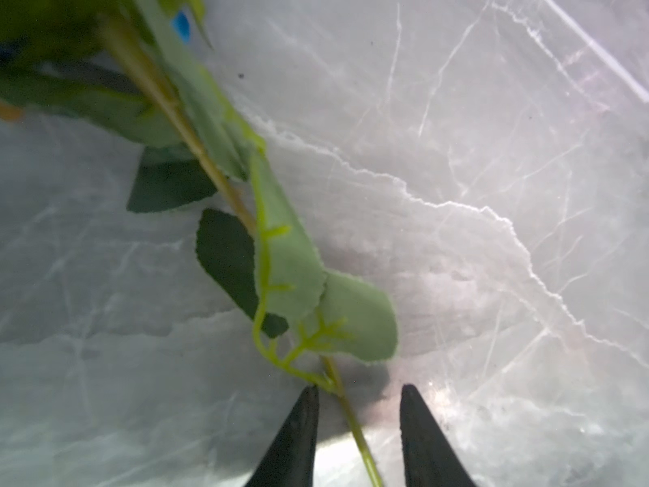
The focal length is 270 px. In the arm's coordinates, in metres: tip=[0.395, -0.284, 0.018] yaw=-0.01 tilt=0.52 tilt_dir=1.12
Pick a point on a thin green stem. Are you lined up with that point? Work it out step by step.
Thin green stem: pixel (369, 462)
Where the gripper would land: (354, 393)
Offset right in the picture ≈ 0.006 m
Offset up in the picture ≈ -0.027 m
Picture right, in the arm's axes = (cos(yaw), sin(yaw)) = (cos(-0.01), sin(-0.01)) = (1.000, -0.010)
Picture up, in the arm's axes = (-sin(yaw), cos(yaw)) = (0.010, 1.000)
Move = offset right × picture right + offset up × picture up = 0.006 × (1.000, -0.010) + (-0.027) × (0.010, 1.000) = (0.006, -0.027) m
Goal = tip + move = (0.395, -0.284) + (0.006, -0.027) = (0.401, -0.311) m
Distance to move = √(0.006² + (-0.027)²) = 0.028 m
Lined up (within 0.02 m)? 0.028 ≥ 0.02, so no
